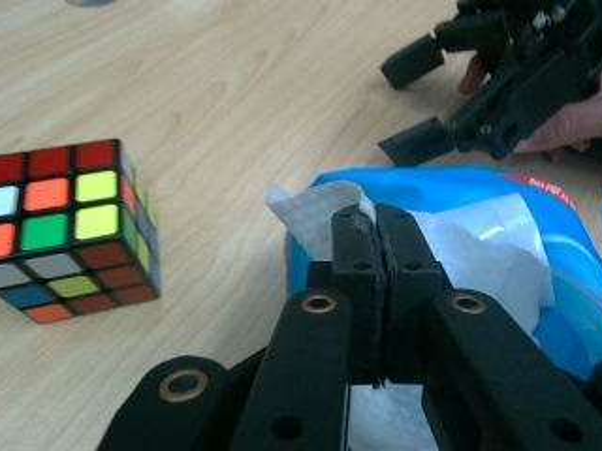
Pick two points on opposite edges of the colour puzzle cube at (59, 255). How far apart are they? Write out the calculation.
True span ≈ 7.6 cm
Edge pixels: (44, 148), (68, 316)
Span in pixels = √((68 - 44)² + (316 - 148)²) = 170 px
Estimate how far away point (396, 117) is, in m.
0.29
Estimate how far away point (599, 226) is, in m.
0.24
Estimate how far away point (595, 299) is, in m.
0.13
